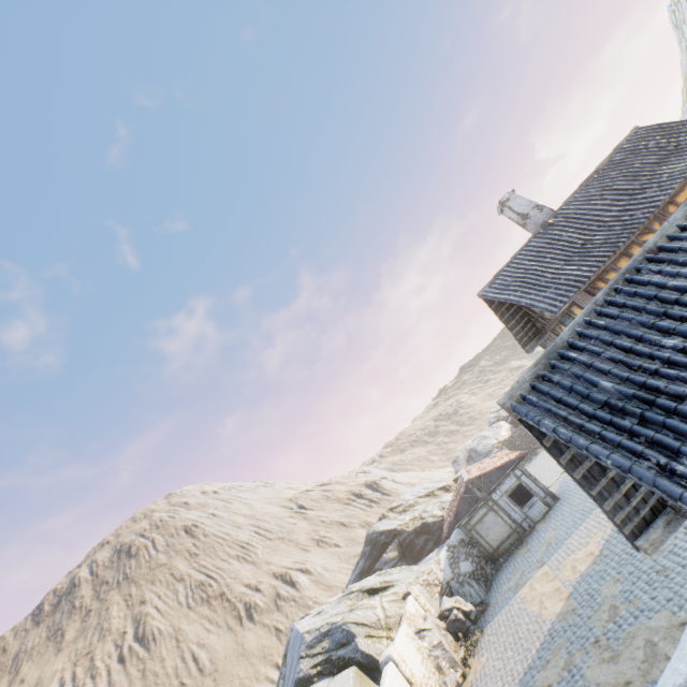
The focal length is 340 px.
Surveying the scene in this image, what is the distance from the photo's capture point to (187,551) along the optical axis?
61.7m

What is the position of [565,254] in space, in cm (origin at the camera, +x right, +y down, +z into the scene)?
(860, -344, 1333)

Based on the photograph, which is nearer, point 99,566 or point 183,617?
point 183,617

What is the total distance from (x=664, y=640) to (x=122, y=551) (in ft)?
284

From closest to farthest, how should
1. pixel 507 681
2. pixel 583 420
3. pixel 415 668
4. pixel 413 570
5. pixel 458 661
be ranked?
pixel 583 420 → pixel 507 681 → pixel 415 668 → pixel 458 661 → pixel 413 570

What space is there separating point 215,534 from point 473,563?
190 feet

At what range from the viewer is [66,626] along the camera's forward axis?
5719cm

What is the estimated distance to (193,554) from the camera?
60250 millimetres

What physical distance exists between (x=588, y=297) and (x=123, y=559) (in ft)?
282

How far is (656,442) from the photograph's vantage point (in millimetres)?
3242

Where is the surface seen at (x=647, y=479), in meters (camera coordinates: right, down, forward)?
(2.76, 1.23, 3.12)

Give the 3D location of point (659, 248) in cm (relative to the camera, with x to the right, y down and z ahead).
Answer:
(412, -124, 448)

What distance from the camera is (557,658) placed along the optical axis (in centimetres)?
1108

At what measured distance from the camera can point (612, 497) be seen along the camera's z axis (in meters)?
5.18

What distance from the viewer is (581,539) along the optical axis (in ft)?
51.4

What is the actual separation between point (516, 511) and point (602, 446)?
22.6 meters

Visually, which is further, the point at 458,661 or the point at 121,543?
the point at 121,543

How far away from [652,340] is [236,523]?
251 feet

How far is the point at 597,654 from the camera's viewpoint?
9.90m

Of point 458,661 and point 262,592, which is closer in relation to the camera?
point 458,661

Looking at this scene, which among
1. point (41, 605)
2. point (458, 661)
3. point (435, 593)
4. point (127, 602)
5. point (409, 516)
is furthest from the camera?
point (41, 605)

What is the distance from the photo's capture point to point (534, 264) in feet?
46.2

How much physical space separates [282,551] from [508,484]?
4626 centimetres
